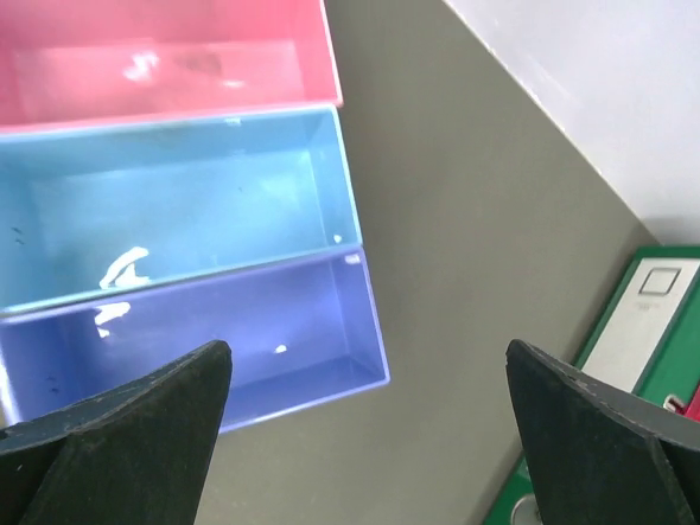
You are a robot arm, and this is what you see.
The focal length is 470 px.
Question: What forward advance puts the fingertips level with the green binder? (Unit: millimetres) Number only.
Answer: 96

Question: Lateral shift needed to align the end effector with the green binder? (Unit: millimetres) Number only. Count left as positive.
Answer: -193

